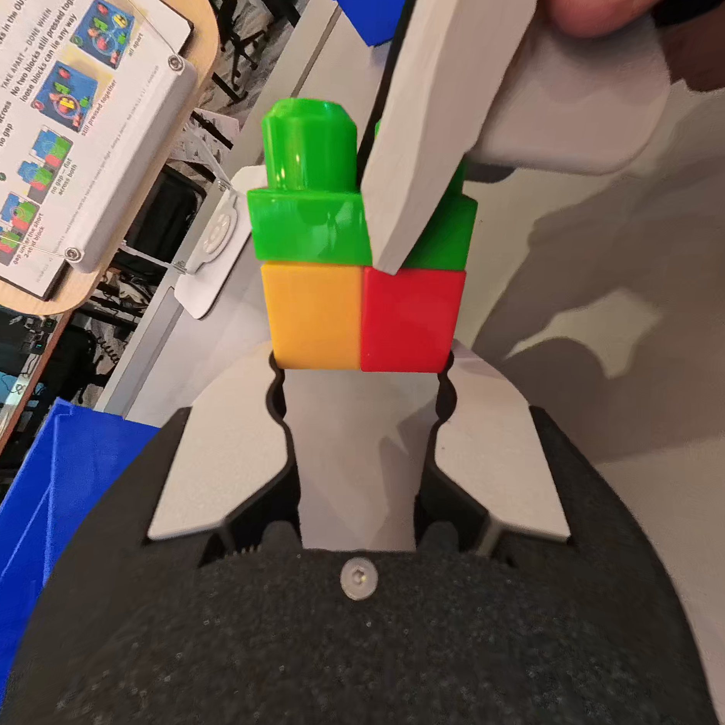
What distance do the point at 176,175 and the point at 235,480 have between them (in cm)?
192.7

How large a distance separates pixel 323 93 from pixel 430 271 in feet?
1.42

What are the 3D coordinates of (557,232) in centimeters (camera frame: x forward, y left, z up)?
(15.4, -9.8, 6.5)

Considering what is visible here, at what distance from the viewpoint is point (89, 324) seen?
303.6cm

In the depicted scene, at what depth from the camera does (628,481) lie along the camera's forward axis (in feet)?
0.36

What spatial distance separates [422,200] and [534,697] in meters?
0.08

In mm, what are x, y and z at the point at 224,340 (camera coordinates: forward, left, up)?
(344, 153, 24)

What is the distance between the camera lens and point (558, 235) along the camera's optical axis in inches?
6.05

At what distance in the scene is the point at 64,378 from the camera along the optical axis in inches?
81.36

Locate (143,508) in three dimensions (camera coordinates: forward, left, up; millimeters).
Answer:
(63, 44, -30)

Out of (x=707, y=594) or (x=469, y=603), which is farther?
(x=707, y=594)

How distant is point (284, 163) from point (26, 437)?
2.93 m

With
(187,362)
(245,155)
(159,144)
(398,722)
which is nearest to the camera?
(398,722)

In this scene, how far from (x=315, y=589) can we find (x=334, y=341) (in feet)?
0.23

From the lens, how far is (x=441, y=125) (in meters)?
0.06

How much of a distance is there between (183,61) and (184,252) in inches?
12.63

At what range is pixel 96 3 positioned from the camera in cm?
26.4

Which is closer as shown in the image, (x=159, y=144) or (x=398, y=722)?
(x=398, y=722)

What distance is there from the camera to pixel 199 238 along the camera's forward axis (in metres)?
0.52

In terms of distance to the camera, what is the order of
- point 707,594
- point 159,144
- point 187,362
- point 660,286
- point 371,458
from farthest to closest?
point 187,362
point 159,144
point 371,458
point 660,286
point 707,594

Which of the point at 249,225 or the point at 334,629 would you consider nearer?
the point at 334,629

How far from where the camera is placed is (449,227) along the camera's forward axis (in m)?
0.09

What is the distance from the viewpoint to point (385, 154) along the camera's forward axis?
0.222 ft
